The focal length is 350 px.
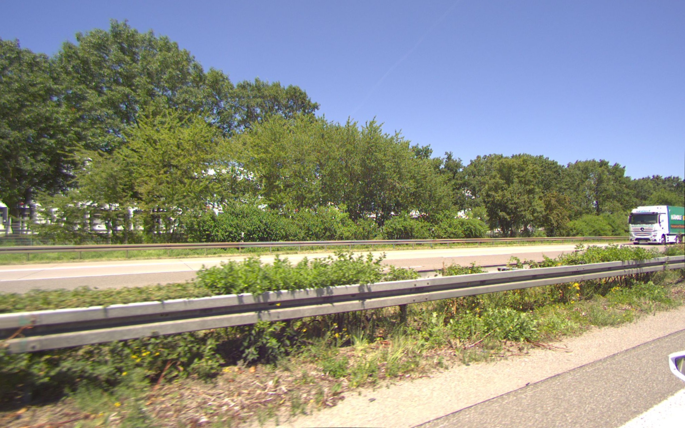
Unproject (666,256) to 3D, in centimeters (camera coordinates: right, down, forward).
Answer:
(811, 96, 887)

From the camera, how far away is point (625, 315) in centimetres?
557

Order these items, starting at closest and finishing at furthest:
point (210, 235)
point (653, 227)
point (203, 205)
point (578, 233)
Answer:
point (210, 235), point (203, 205), point (653, 227), point (578, 233)

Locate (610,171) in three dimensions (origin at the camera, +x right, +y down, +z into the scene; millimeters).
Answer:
(56613, -9293, 74819)

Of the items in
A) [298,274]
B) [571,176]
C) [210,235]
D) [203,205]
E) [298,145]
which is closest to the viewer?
[298,274]

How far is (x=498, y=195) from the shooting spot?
3790cm

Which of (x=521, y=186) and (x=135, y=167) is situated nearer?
(x=135, y=167)

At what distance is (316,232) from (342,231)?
2.18 metres

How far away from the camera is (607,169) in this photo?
75.0 metres

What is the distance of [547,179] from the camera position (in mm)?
60181

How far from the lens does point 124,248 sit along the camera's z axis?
836 inches

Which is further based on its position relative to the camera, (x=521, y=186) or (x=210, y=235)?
(x=521, y=186)

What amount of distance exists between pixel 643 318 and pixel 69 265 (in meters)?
17.4

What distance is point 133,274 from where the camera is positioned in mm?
10666

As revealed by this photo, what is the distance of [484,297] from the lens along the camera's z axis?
19.5ft

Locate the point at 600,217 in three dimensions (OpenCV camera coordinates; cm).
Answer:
(3734, 12, 5127)

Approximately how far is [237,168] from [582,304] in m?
25.2

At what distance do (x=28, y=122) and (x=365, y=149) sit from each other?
29.3m

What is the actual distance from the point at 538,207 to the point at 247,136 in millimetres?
32674

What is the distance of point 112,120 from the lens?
2728cm

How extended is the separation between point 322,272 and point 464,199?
53423 millimetres

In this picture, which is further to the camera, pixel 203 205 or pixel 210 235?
pixel 203 205

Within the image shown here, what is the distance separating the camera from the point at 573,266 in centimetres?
657
